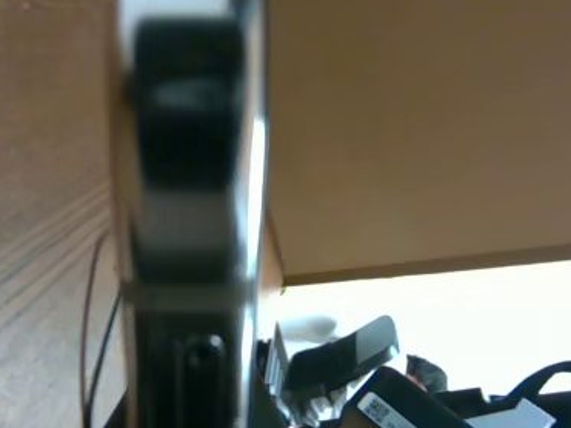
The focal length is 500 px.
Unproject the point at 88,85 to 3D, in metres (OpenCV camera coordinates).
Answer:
(-0.157, -0.103, 0.378)

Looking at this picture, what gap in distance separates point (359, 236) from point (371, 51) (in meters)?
0.358

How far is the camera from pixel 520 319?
2535mm

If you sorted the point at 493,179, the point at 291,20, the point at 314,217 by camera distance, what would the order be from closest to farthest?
the point at 291,20, the point at 493,179, the point at 314,217

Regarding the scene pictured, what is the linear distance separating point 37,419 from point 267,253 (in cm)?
66.9

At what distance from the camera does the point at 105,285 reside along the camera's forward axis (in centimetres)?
35.1

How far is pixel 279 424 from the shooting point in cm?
6.6

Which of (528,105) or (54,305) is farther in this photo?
(528,105)

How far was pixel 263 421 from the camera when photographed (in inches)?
2.62

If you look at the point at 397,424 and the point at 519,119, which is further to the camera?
the point at 519,119

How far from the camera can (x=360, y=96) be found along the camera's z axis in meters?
0.831

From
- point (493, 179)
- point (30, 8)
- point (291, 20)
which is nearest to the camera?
point (30, 8)

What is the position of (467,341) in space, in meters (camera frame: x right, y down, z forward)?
(0.854, 0.605, 2.577)

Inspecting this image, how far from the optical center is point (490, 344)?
258.2cm

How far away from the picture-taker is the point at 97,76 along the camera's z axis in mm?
396

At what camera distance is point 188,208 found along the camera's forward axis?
53 millimetres

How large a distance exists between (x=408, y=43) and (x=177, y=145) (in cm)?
79.6

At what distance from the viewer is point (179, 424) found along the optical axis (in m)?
0.063

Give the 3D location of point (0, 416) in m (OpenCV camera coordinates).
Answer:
(-0.140, 0.101, 0.231)

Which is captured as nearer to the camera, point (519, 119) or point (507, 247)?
point (519, 119)

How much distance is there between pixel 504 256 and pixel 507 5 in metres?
0.450

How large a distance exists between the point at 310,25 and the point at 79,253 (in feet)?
1.881

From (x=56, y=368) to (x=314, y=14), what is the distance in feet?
2.116
